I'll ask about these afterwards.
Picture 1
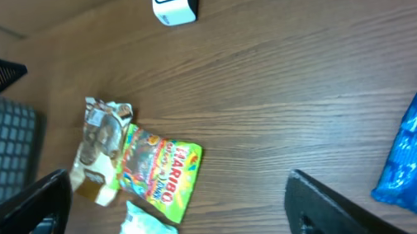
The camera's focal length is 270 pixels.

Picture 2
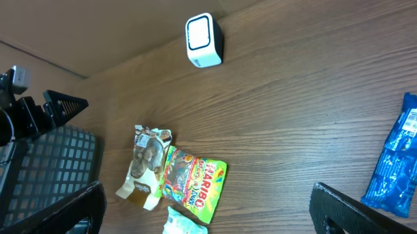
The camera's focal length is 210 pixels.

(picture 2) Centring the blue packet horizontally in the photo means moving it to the left.
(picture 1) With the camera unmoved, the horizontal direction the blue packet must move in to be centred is left.
